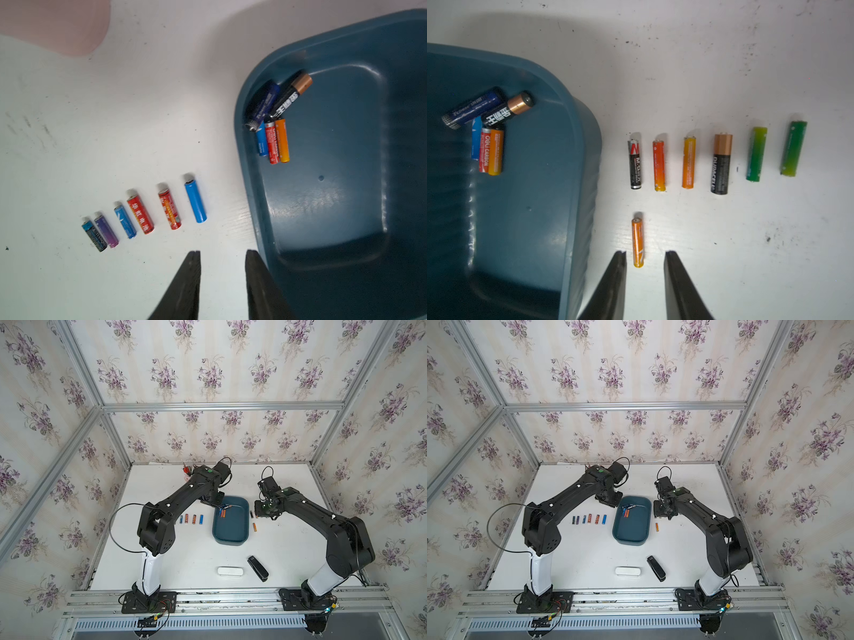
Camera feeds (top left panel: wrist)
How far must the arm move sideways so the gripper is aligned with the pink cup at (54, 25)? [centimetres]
Left by 13.8 centimetres

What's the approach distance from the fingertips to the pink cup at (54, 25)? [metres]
0.112 metres

